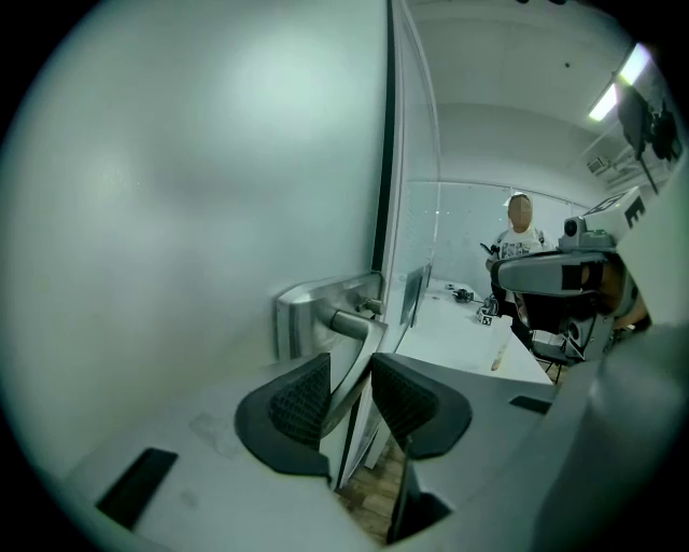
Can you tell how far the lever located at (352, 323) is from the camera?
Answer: 14.9 centimeters
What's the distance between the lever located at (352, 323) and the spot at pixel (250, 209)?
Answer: 12.5 centimeters
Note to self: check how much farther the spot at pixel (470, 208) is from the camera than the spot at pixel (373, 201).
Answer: 183.3 centimeters
